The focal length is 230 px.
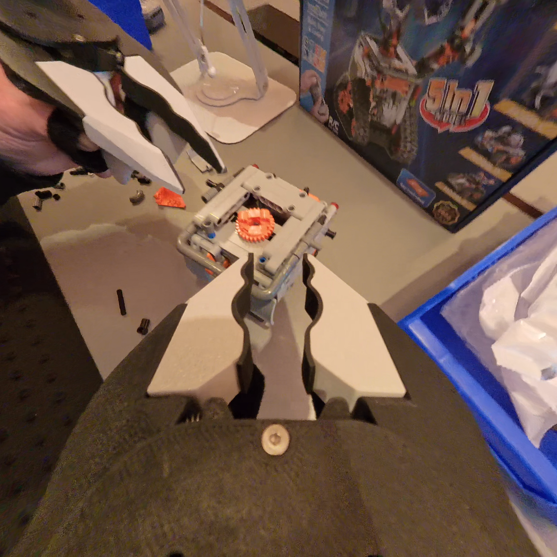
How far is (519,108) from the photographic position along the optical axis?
6.98 inches

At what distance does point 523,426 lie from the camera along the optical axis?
0.189 meters

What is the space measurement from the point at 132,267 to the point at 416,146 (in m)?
0.355

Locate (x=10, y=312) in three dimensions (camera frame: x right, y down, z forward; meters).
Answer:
(-0.276, 0.035, 0.240)

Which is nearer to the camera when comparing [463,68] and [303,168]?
[463,68]

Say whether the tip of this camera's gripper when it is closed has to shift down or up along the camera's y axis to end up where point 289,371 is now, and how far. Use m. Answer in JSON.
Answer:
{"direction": "down", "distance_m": 0.106}

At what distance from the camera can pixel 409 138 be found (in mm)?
263

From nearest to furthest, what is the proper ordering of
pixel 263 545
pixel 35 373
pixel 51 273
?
pixel 263 545 < pixel 35 373 < pixel 51 273

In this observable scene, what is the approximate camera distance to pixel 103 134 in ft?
0.483

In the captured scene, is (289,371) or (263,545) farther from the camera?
(289,371)

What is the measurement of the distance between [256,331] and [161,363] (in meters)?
0.180

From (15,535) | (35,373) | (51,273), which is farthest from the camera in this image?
(51,273)

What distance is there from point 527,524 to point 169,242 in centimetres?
42.0

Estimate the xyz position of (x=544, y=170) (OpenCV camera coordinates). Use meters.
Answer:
(0.367, -0.149, 0.323)

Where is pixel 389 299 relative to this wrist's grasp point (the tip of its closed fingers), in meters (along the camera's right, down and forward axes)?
(0.122, 0.038, 0.104)

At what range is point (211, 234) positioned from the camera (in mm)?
170

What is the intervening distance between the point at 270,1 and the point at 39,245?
0.704m

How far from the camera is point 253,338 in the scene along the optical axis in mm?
243

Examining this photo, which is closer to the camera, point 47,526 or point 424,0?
point 47,526

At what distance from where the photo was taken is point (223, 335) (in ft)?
0.258

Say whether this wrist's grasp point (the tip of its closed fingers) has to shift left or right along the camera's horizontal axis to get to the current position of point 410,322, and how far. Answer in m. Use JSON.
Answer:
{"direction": "right", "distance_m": 0.108}

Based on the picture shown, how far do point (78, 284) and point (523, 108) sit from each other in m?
0.447

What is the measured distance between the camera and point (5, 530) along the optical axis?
6.80 inches

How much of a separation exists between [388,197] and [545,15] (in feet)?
0.578

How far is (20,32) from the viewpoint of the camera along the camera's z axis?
0.137 metres

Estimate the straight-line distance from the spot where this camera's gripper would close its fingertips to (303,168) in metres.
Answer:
0.235

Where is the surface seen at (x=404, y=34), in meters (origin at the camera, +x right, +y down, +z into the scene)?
(0.114, -0.222, 0.213)
